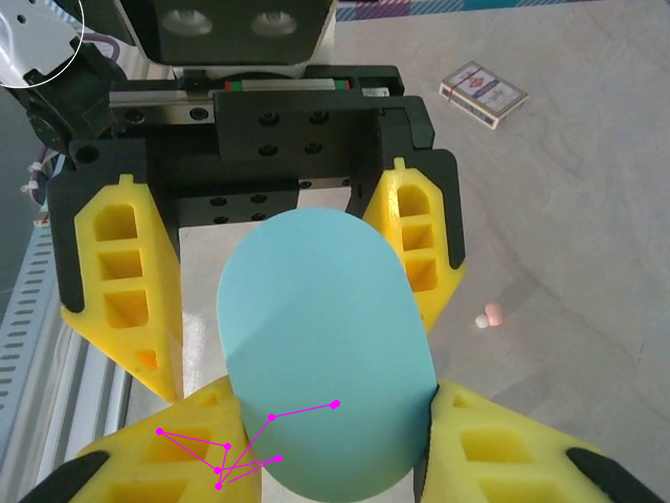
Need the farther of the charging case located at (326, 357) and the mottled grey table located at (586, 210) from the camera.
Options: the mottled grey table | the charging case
the mottled grey table
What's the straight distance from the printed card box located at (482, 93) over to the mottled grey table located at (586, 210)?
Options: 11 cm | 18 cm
18 cm
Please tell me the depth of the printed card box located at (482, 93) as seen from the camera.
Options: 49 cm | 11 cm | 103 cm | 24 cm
49 cm
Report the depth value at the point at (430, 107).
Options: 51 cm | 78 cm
51 cm
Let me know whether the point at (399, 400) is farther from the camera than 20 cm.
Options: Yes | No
No
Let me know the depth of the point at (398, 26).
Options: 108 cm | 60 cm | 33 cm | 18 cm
60 cm
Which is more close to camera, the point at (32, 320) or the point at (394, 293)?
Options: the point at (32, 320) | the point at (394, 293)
the point at (394, 293)
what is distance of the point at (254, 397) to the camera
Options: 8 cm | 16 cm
8 cm
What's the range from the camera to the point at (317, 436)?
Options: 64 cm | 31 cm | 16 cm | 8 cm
8 cm
